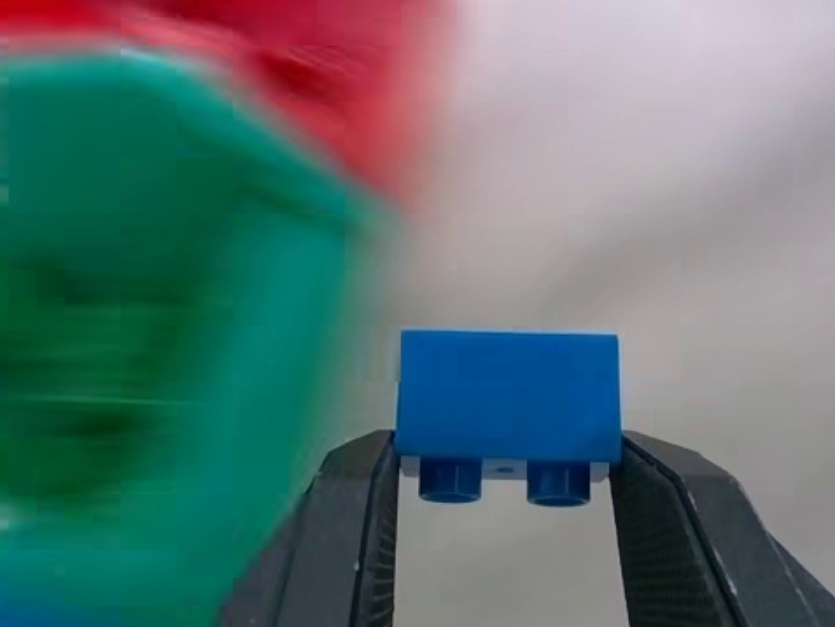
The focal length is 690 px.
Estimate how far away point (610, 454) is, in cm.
9.1
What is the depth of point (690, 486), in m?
0.074
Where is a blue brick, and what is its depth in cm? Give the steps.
Pixel: (510, 398)
Edge pixels: (397, 415), (622, 421)
Size in the image = sqrt((622 - 397)^2 + (421 - 415)^2) = 225 px
True size ≈ 3.0 cm
Distance from the camera = focal length * true size / size in the image = 690 * 3.0 / 225 = 9.2 cm
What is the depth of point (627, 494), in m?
0.090
